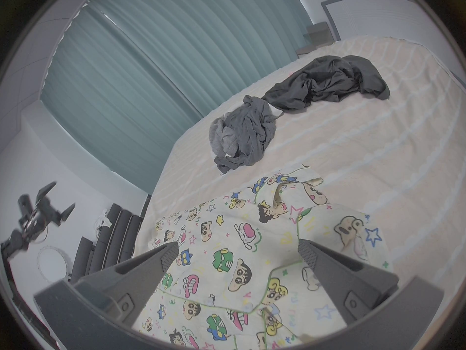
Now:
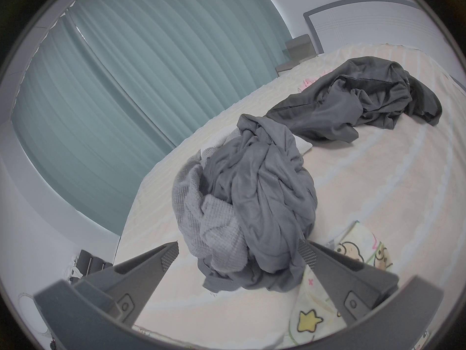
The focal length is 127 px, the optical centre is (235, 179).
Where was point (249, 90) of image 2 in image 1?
[269, 71]
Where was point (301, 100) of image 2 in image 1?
[282, 86]
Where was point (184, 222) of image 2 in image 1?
[214, 142]
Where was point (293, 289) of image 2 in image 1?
[255, 166]
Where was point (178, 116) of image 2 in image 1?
[206, 92]
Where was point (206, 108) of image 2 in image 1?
[231, 85]
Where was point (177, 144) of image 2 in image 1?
[205, 114]
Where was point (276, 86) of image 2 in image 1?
[287, 70]
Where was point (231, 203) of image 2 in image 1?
[234, 129]
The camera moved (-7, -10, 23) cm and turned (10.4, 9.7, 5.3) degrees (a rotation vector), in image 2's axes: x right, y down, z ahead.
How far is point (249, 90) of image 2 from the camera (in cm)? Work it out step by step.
Match in image 1: (269, 71)
Lens distortion: too large to triangulate
Depth by eye: about 107.8 cm
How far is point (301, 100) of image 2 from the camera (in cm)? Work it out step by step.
Match in image 1: (282, 86)
Lens distortion: too large to triangulate
Depth by eye: about 21.5 cm
